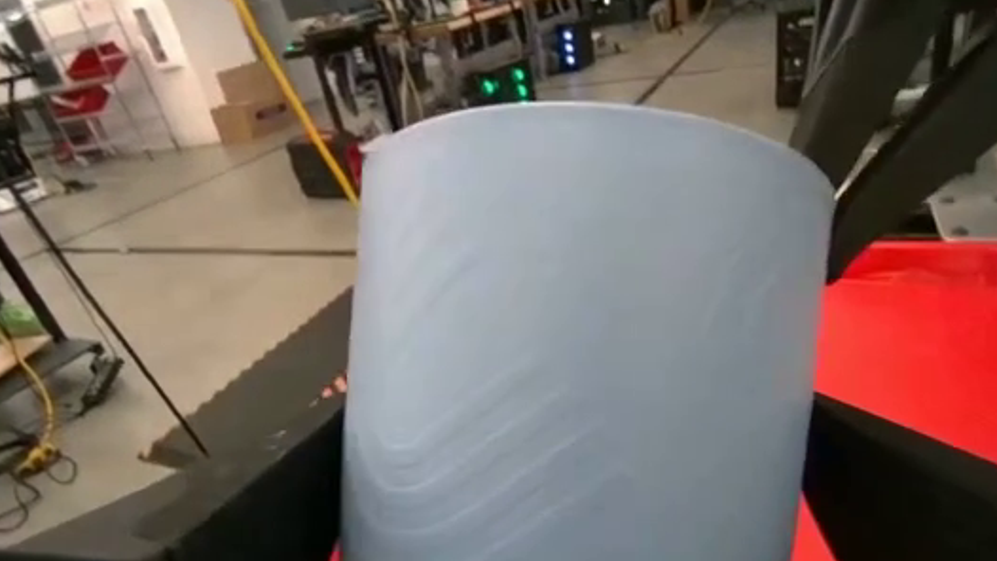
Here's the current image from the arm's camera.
If I wanted my jaws lined up with the red tray @ (971, 343), how far would I slide sideways? (Unit: cm) right: 22.7
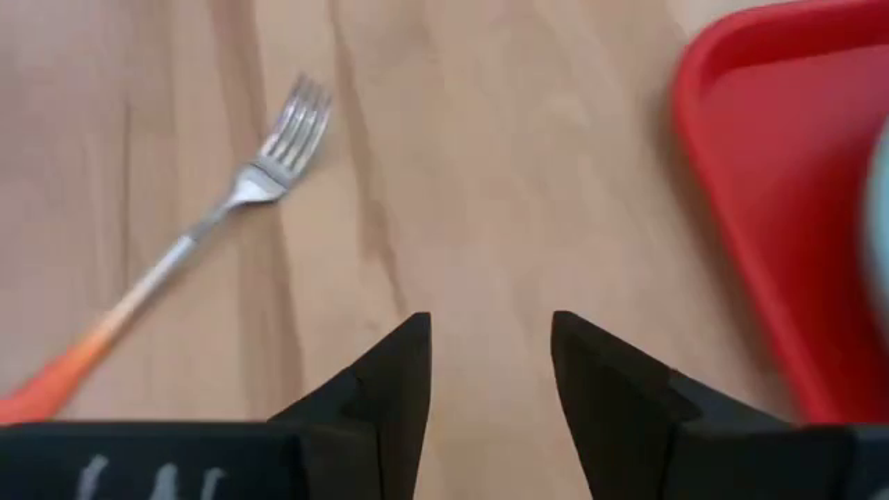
If I wanted my jaws lined up with the fork @ (267, 178), how far would I slide sideways? (Unit: cm) left: 10.0
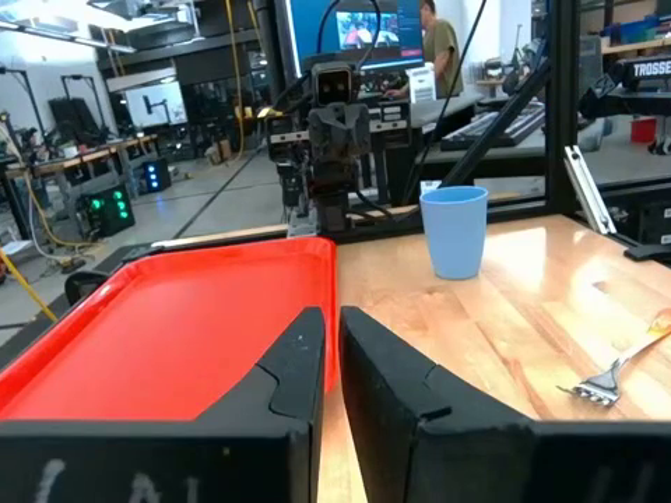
If I wanted my jaws lined up with the red tray @ (147, 354), how far would I slide sideways? (Unit: cm) left: 16.8
